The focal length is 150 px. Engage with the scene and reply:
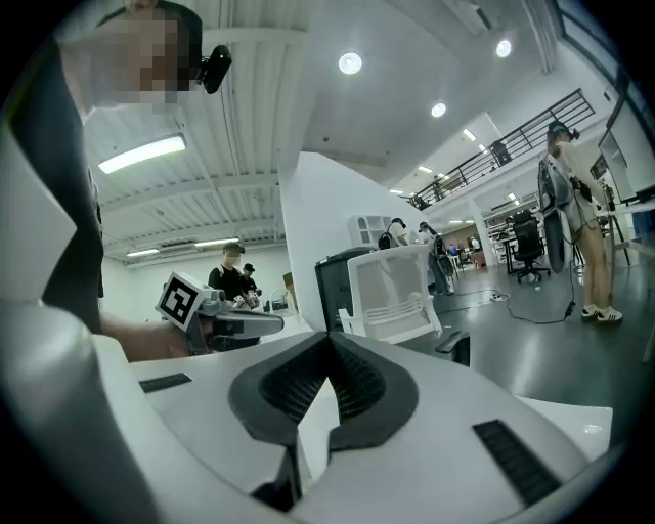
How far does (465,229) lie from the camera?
15.528 feet

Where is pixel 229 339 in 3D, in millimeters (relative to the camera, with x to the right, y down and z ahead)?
(-158, 132, 208)

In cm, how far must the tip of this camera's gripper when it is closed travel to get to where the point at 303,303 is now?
166.2

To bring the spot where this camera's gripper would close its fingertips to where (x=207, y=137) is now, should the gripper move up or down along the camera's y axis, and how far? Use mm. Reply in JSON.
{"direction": "up", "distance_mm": 1457}

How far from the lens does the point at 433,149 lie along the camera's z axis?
4.475 m

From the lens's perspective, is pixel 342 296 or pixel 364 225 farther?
pixel 364 225

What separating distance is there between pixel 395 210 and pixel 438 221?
3.285 metres

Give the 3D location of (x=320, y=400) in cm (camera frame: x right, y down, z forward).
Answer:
(-2.1, 43.5, 36.9)

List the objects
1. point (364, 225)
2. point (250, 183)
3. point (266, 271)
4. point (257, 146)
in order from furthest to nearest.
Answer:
point (266, 271)
point (364, 225)
point (250, 183)
point (257, 146)

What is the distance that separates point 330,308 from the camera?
162.0cm

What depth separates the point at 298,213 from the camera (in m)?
1.887

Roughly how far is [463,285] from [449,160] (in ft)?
16.396

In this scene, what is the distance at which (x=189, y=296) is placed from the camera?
179mm

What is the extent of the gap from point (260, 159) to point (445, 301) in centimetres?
382.6

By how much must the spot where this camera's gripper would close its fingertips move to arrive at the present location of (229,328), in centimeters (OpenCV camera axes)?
(-14.2, 5.5, 9.4)

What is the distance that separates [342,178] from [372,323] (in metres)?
3.267

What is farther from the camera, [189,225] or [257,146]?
[189,225]

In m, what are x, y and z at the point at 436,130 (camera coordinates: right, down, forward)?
(3.835, -4.473, 3.854)

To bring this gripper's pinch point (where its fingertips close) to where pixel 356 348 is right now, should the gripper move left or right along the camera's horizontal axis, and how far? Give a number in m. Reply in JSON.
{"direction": "right", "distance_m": 0.024}

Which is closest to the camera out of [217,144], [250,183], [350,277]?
[350,277]

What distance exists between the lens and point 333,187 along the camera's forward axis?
3.071 metres

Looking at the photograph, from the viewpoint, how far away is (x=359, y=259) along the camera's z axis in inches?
28.62

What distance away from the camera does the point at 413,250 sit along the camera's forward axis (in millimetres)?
718

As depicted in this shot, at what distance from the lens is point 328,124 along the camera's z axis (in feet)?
12.912

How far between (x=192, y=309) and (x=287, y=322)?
1.323 metres

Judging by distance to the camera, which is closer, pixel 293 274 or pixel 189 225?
pixel 293 274

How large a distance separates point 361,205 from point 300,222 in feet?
6.125
